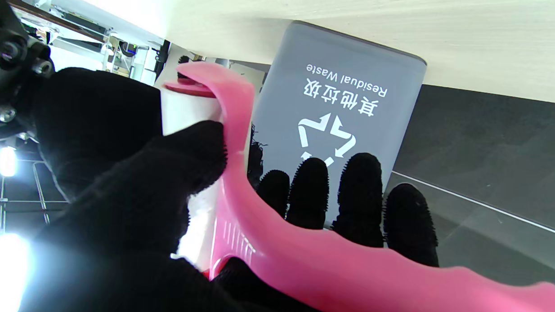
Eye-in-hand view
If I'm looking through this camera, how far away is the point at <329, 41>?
32.2 cm
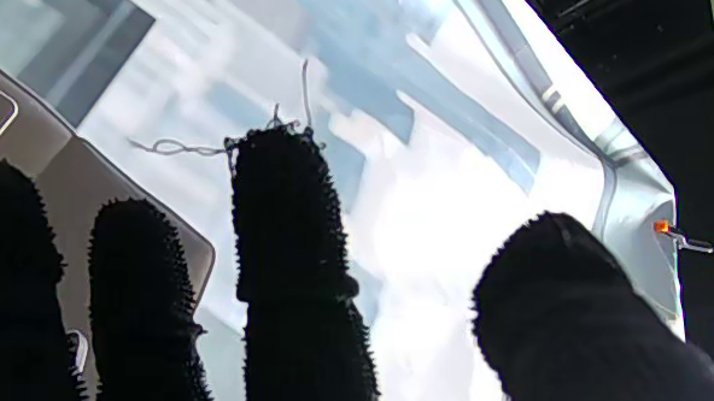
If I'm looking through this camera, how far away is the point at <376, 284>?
75.9 cm
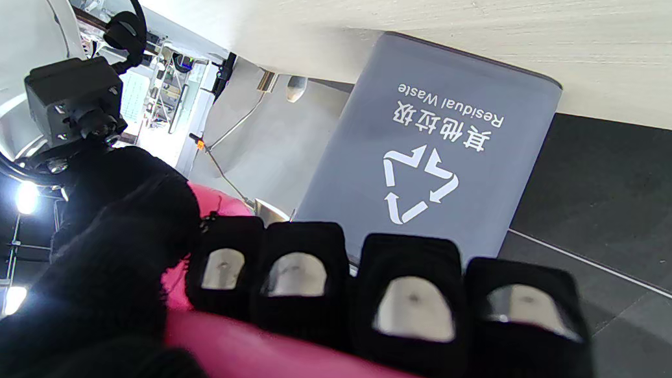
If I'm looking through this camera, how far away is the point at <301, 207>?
40.1 cm
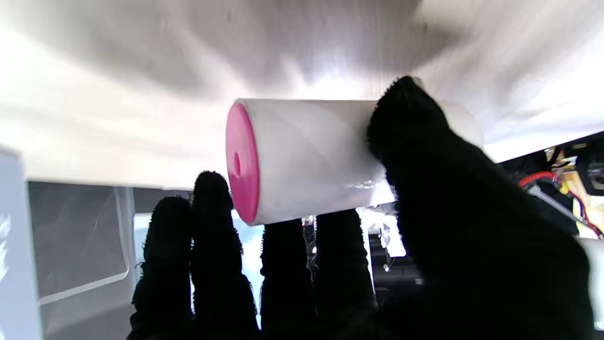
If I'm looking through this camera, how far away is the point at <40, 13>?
7.3 cm
